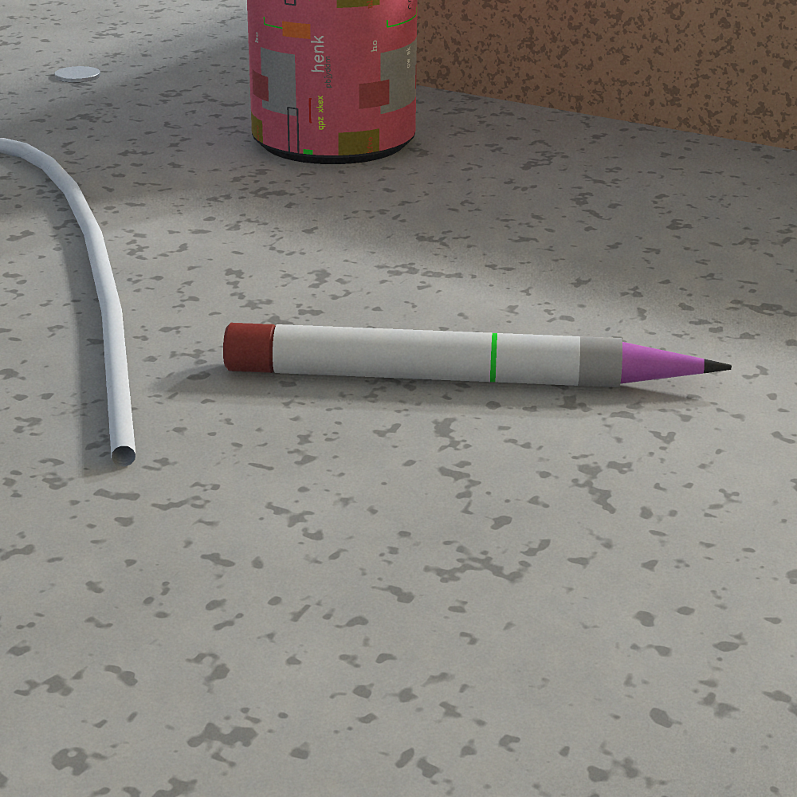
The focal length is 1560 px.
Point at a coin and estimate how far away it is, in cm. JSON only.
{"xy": [77, 74], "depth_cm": 71.3}
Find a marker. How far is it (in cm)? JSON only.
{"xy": [451, 355], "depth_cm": 43.3}
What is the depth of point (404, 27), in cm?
59.6
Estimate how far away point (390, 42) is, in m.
0.59
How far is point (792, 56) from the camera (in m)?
0.61
